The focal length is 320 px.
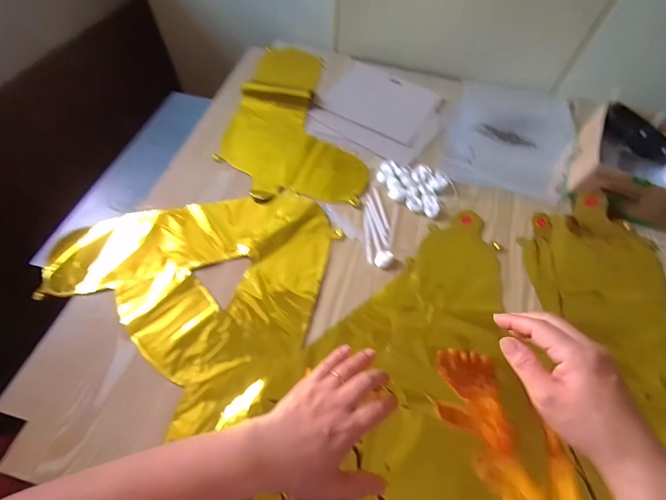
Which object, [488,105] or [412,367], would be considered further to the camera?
[488,105]

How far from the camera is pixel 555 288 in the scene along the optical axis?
1.422 ft

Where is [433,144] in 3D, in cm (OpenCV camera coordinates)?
(17.8, -18.7, 57.3)

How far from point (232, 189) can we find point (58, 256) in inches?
9.73

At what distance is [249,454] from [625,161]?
66.8 centimetres

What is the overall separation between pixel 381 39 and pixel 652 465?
0.780m

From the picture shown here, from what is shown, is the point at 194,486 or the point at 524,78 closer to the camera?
the point at 194,486

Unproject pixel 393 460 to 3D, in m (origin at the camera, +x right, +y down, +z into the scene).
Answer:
(0.061, 0.212, 0.325)

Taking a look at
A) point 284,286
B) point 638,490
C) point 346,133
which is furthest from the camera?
point 346,133

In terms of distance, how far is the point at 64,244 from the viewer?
0.448 meters

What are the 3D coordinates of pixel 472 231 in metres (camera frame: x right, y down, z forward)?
(0.204, -0.027, 0.474)

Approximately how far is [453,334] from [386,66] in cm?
60.3

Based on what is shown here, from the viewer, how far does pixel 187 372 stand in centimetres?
35.8

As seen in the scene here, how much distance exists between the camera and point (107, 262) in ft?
1.429

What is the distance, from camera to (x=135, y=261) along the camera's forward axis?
0.424 metres

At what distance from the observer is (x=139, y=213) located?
464 millimetres

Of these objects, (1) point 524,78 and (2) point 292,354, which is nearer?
(2) point 292,354

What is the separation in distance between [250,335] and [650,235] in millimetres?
585

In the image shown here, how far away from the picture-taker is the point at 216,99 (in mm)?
592

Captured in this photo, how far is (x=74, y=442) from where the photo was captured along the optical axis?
321 mm

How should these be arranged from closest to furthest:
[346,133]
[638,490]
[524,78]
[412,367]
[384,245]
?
[638,490], [412,367], [384,245], [346,133], [524,78]

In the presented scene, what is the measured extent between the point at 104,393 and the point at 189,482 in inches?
6.66

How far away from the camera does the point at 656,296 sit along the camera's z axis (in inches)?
16.74
